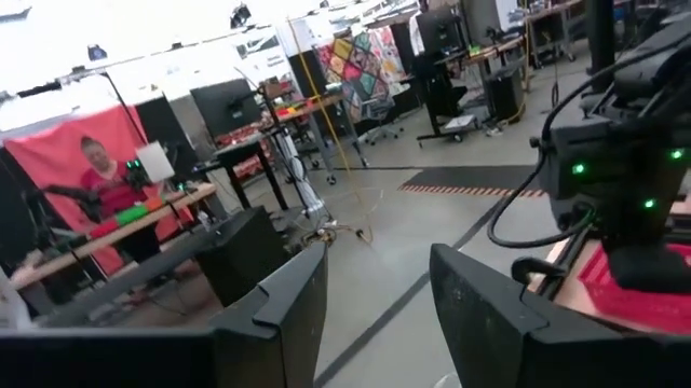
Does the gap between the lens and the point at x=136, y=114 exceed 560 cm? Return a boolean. False
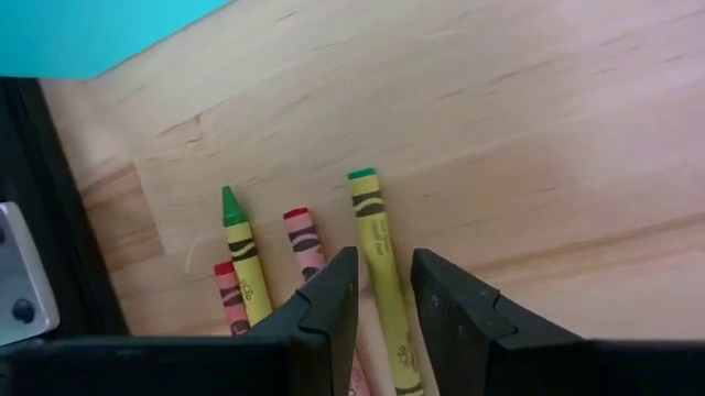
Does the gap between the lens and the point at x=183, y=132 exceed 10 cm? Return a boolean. True
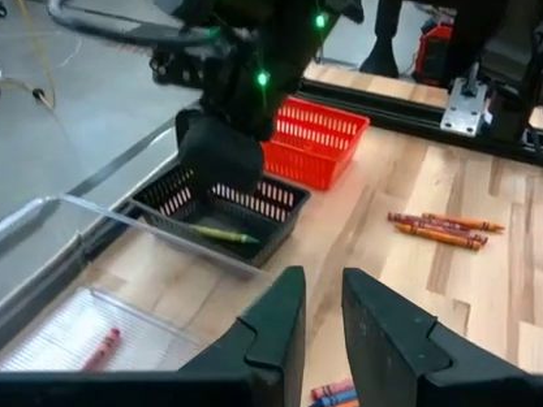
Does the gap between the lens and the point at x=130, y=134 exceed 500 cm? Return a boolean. False
